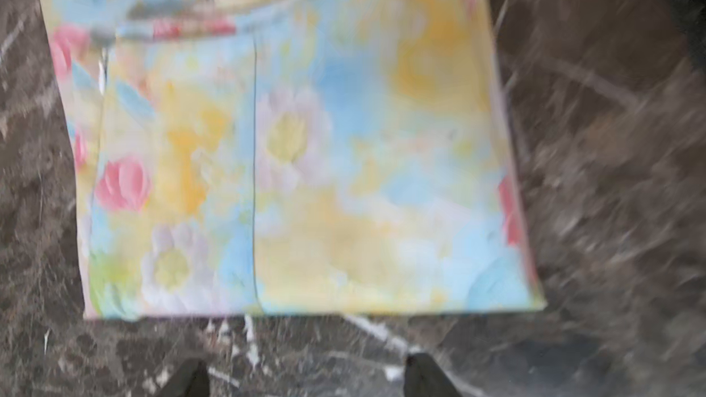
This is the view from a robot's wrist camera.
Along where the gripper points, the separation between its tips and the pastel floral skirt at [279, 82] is 121 millimeters.
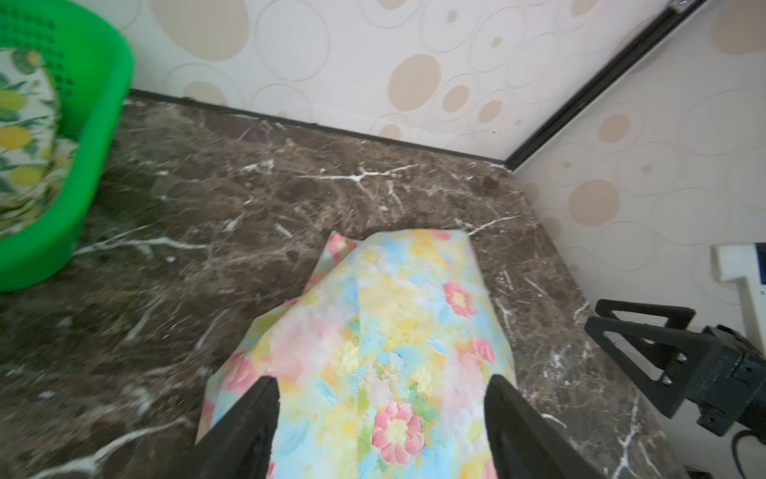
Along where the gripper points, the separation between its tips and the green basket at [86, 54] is 243 millimeters.
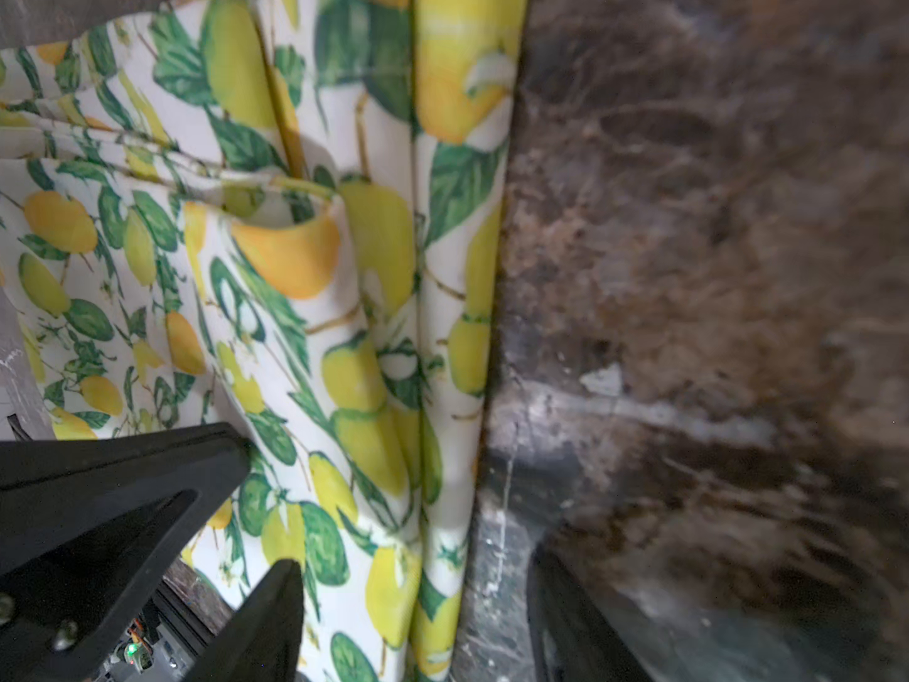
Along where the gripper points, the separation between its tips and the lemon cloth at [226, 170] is 38 millimeters.
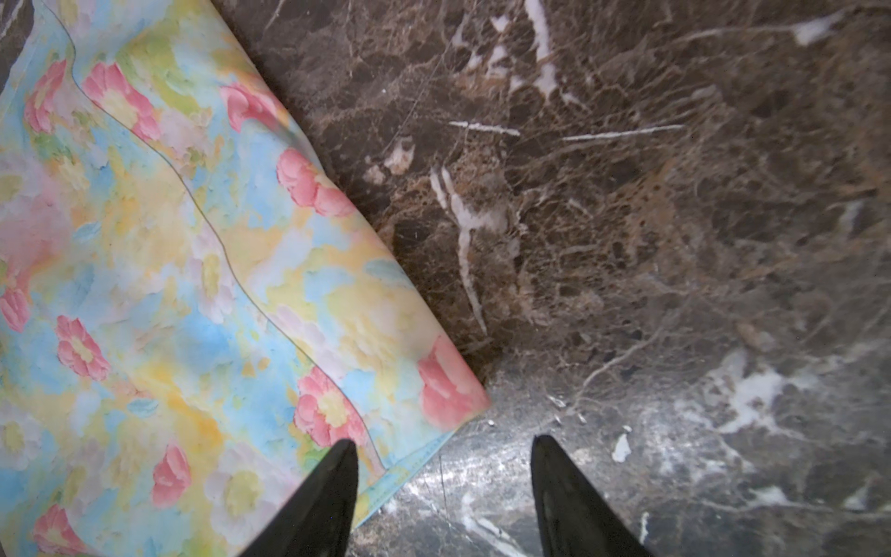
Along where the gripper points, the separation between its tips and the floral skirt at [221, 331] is 78 millimeters.
